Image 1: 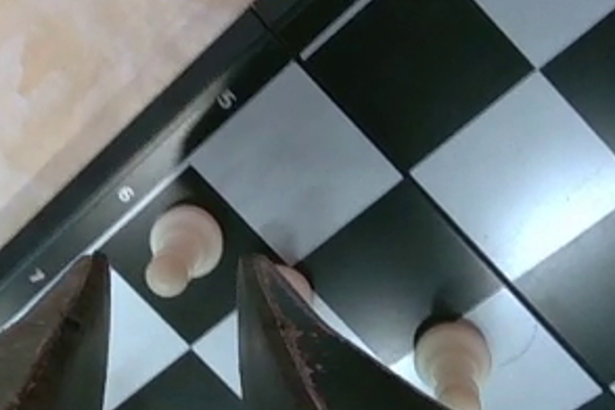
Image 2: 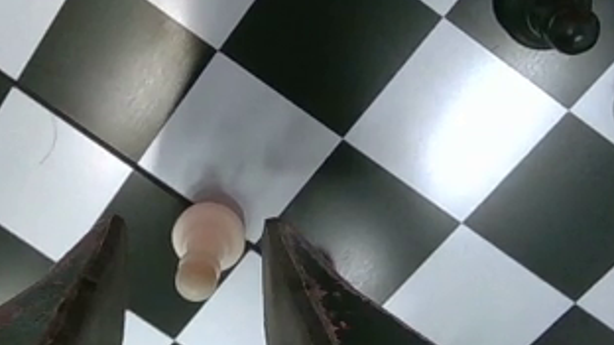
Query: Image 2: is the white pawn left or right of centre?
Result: left
